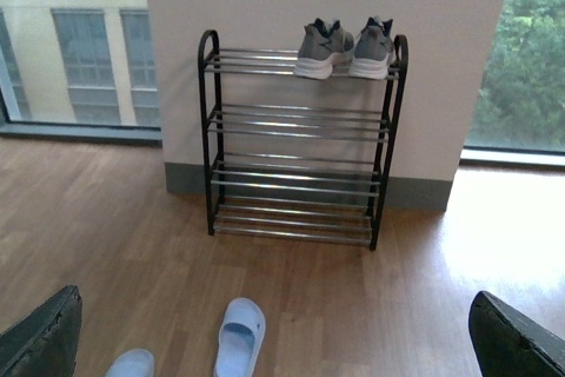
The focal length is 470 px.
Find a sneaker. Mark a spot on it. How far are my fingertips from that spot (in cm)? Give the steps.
Where the fingertips would meet: at (275, 303), depth ≈ 10.0 cm
Sneaker: at (374, 47), depth ≈ 100.7 cm
Forward = object depth − fingertip depth = 100.7 − 10.0 = 90.7 cm
Right of the fingertips ≈ 28.7 cm
Down from the fingertips ≈ -34.6 cm
Distance = √(forward² + right² + down²) = √(90.7² + 28.7² + (-34.6)²) = 101.2 cm
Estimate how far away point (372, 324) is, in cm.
101.6
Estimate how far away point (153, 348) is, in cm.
97.2
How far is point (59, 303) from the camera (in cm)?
9.1
